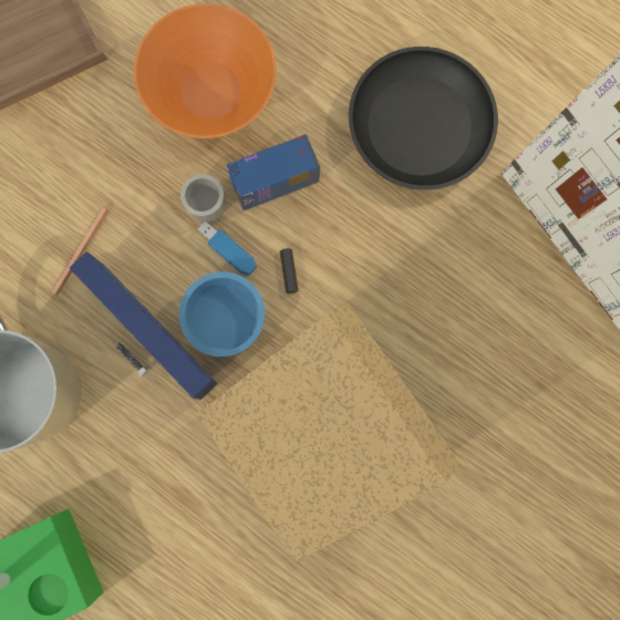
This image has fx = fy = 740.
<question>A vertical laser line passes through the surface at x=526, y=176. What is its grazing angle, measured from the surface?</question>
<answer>11°.</answer>
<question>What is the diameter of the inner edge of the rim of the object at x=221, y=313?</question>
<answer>5.0 cm.</answer>
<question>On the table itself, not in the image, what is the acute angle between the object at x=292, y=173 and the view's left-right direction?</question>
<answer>22°.</answer>
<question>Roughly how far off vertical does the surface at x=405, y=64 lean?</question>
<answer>44°.</answer>
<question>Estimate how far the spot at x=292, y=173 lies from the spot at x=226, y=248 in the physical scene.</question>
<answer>7.1 cm.</answer>
